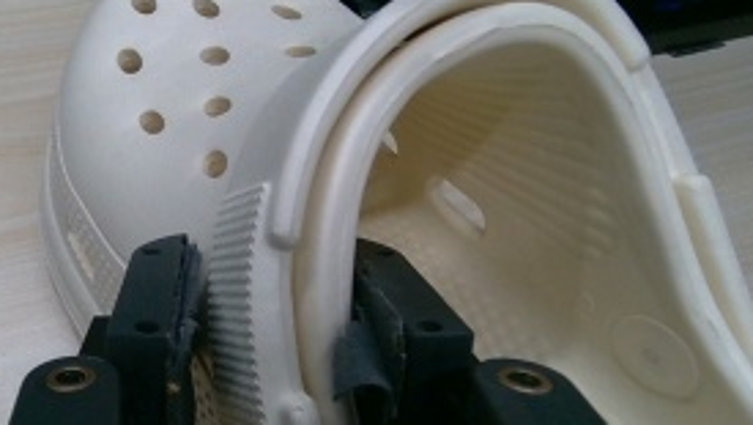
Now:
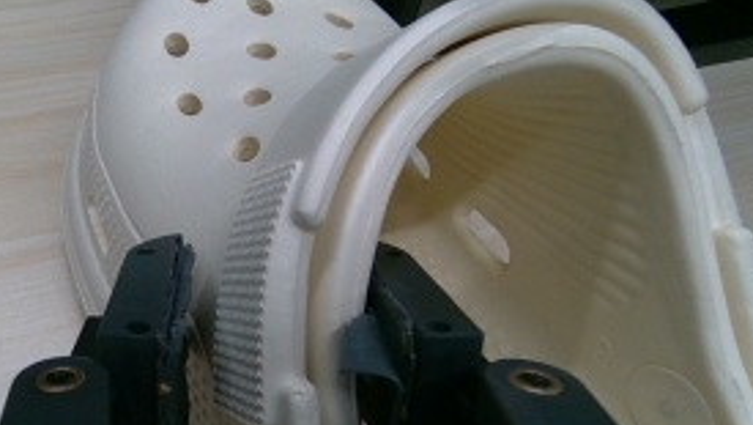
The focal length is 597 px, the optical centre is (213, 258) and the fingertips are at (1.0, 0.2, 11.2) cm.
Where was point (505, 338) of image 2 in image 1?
[492, 302]
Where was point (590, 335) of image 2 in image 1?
[571, 293]
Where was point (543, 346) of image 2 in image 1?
[528, 306]
